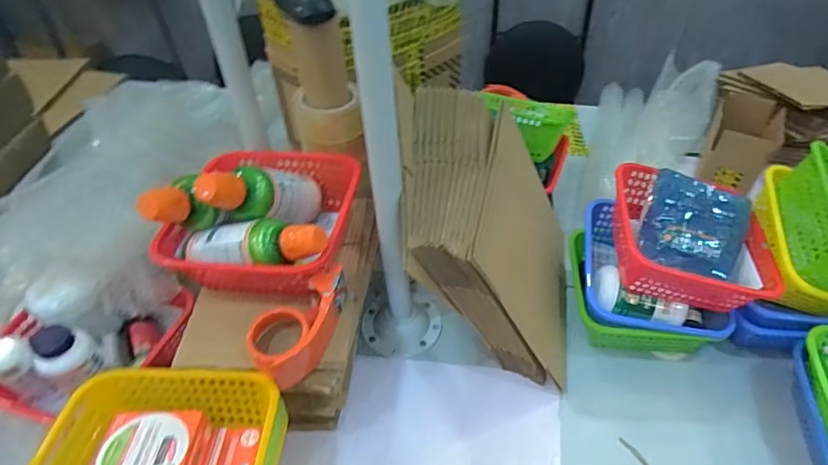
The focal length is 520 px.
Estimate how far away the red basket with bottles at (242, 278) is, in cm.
68.1
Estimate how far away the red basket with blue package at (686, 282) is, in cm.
76.2
